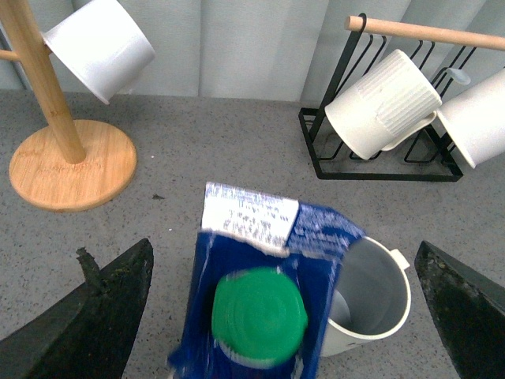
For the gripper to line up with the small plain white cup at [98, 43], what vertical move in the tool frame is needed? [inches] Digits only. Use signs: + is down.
-1.8
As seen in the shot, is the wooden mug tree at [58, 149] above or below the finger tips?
above
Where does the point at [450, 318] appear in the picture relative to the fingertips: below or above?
below
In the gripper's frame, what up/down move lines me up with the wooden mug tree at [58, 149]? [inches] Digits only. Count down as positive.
2.6
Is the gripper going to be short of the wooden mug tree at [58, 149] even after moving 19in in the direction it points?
no
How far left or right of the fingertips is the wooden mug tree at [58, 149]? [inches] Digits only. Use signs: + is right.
-9.1
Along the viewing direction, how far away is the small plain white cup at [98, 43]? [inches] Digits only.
10.0
